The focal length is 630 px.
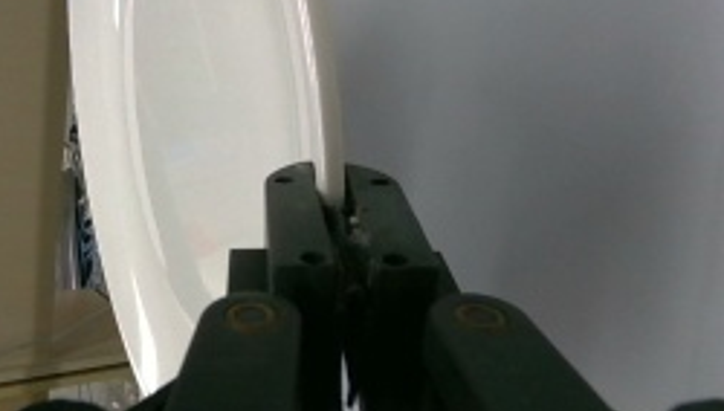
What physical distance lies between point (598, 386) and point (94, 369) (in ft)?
4.912

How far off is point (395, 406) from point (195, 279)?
0.144 m

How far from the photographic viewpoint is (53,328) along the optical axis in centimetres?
136.6

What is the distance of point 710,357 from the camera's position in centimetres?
15.3

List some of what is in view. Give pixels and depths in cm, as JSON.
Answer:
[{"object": "plate", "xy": [198, 99], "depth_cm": 19.3}]

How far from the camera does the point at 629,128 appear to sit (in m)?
0.164

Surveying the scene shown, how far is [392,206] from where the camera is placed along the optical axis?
9.7 cm

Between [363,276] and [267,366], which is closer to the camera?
[267,366]

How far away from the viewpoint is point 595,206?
0.170m

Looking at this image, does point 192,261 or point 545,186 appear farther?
point 192,261

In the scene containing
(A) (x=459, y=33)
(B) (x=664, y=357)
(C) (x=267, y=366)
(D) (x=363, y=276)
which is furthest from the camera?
(A) (x=459, y=33)

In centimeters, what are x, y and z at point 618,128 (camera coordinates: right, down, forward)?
(6.3, -1.9, 16.6)

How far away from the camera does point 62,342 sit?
138.3cm

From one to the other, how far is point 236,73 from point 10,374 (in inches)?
56.09

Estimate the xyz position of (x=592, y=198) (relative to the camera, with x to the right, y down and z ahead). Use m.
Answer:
(0.058, -0.002, 0.171)

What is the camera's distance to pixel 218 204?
196 mm

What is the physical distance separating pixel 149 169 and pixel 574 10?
14.5 centimetres

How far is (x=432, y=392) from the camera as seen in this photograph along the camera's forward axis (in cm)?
7.5
